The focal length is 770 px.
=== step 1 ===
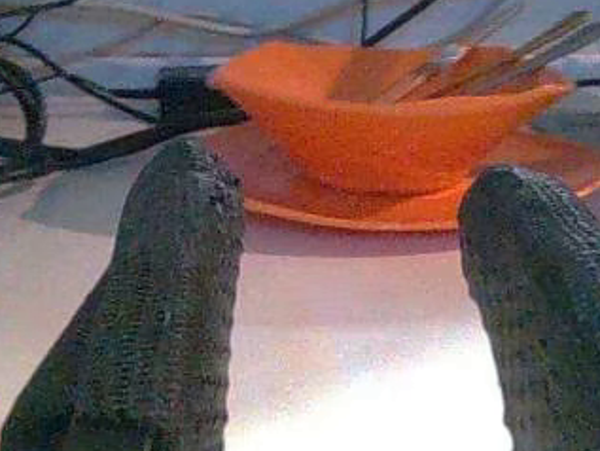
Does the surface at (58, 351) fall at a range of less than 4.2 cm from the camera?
No.

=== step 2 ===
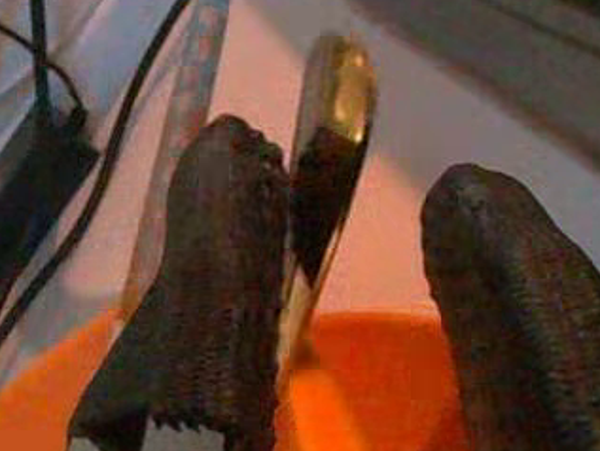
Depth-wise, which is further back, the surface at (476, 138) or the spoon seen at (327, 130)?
Of the surface at (476, 138) and the spoon seen at (327, 130), the more remote from the camera is the surface at (476, 138).

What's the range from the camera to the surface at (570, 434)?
The distance from the camera to the surface at (570, 434) comes out to 6.2 cm.

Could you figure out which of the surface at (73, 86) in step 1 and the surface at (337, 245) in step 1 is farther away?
Given the surface at (73, 86) in step 1 and the surface at (337, 245) in step 1, the farther one from the lens is the surface at (73, 86) in step 1.

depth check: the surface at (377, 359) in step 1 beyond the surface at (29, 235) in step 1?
No.

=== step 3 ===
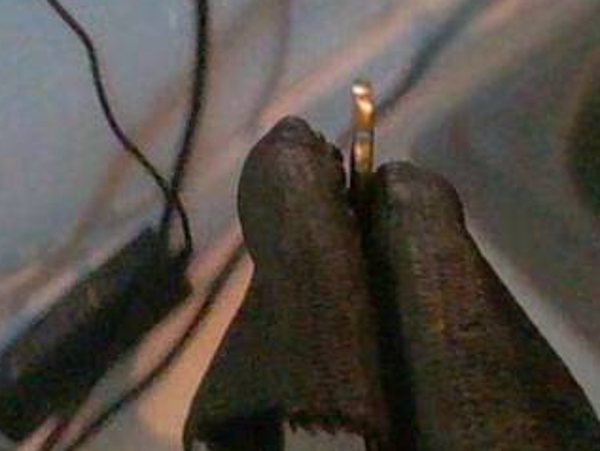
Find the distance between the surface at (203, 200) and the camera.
The z-distance from the camera to the surface at (203, 200) is 45.4 cm.

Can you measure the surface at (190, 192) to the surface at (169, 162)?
A straight line from the surface at (190, 192) to the surface at (169, 162) would be 2.3 cm long.

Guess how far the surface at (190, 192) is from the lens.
Looking through the camera, the surface at (190, 192) is about 45.2 cm away.

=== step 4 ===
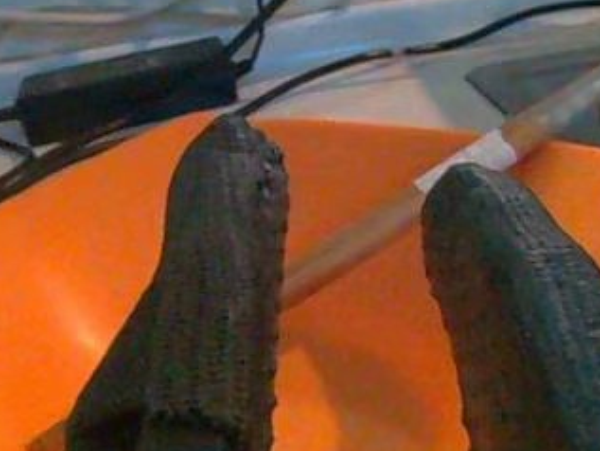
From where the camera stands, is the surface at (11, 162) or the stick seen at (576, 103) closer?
In this photo, of the surface at (11, 162) and the stick seen at (576, 103), the one closer to the camera is the stick seen at (576, 103).

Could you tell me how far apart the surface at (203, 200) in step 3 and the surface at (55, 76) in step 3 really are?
The vector from the surface at (203, 200) in step 3 to the surface at (55, 76) in step 3 has a length of 10.9 cm.

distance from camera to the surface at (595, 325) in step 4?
The surface at (595, 325) in step 4 is at a depth of 6.7 cm.

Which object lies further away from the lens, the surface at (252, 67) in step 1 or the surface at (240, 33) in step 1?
Of the surface at (252, 67) in step 1 and the surface at (240, 33) in step 1, the one sitting further away is the surface at (240, 33) in step 1.

